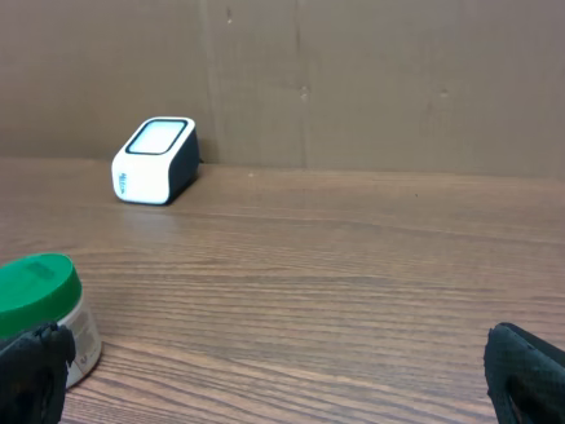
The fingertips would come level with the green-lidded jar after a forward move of 15 cm.
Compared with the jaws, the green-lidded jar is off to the left.
